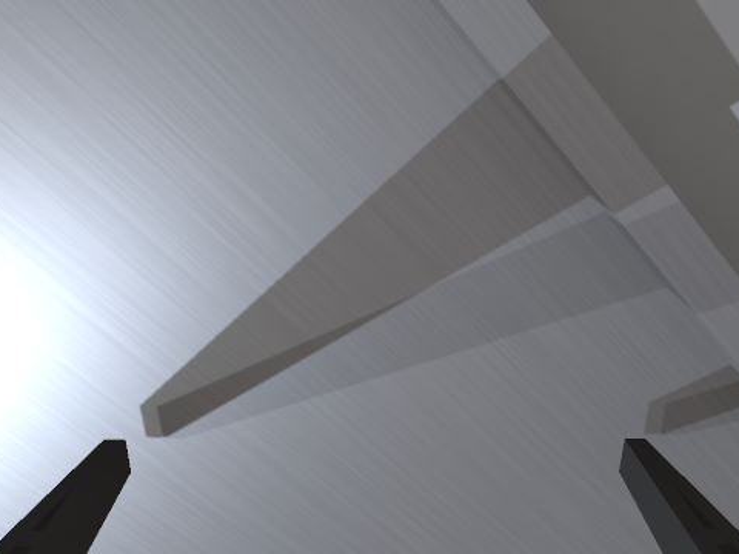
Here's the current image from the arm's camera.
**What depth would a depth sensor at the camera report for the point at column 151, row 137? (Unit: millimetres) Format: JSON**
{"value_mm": 91}

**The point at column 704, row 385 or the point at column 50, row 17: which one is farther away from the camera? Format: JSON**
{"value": "point at column 704, row 385"}

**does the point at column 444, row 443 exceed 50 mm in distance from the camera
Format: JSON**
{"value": true}

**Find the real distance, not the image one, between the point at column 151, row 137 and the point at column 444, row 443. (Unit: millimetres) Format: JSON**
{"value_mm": 72}

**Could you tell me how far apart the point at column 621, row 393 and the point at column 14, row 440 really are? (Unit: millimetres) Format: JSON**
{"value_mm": 110}

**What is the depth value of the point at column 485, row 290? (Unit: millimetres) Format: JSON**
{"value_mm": 101}

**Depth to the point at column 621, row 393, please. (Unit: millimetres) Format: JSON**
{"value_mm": 108}

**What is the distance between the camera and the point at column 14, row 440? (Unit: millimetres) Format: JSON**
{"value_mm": 113}

